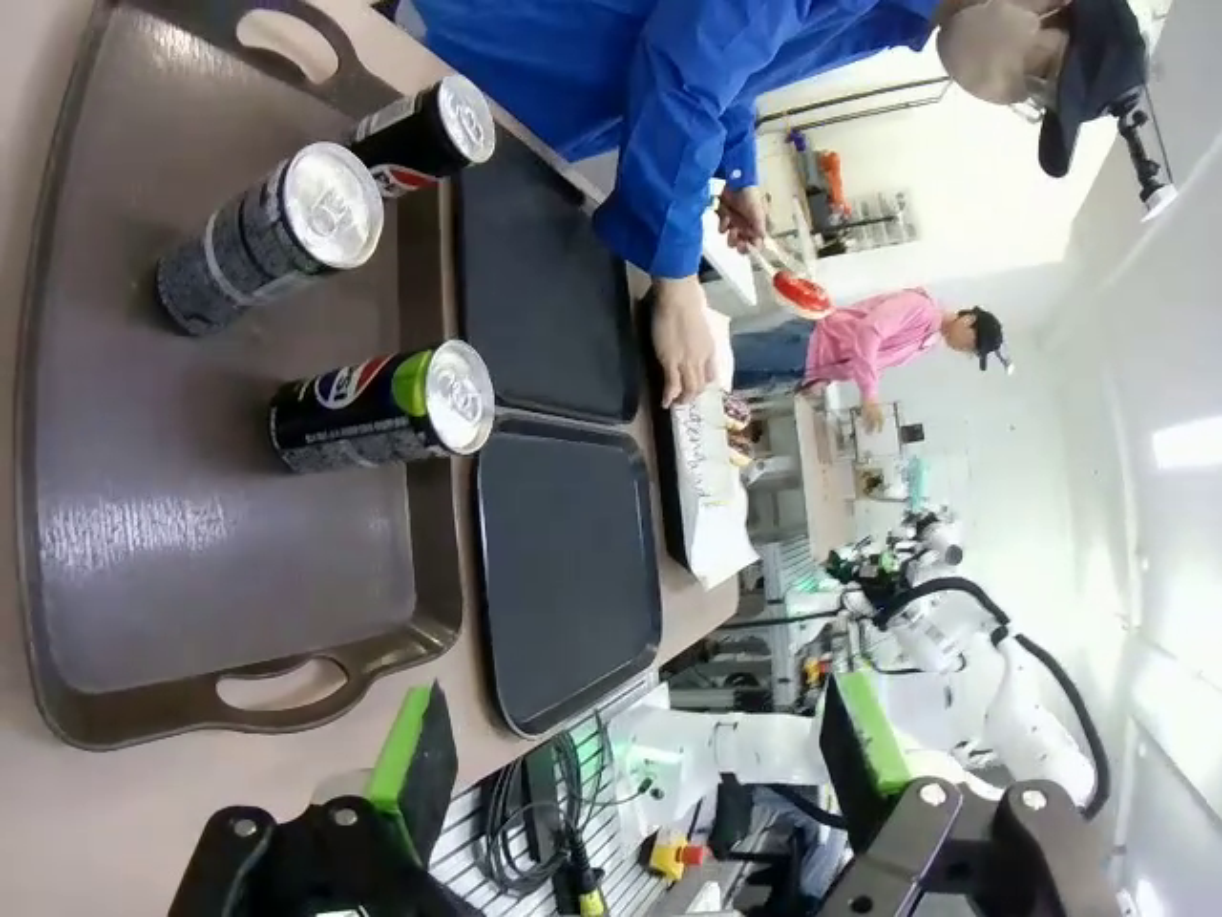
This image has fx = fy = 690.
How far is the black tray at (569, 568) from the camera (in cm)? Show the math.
Real span: about 27.1 cm
Edges: (559, 423), (578, 713)
Span in pixels = sqrt((578 - 559)^2 + (713 - 423)^2) = 291 px
Depth = focal length * real span / span in pixels = 690 * 27.1 / 291 = 64.3 cm
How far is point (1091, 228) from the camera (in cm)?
365.3
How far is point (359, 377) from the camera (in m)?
0.302
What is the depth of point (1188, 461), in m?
2.756
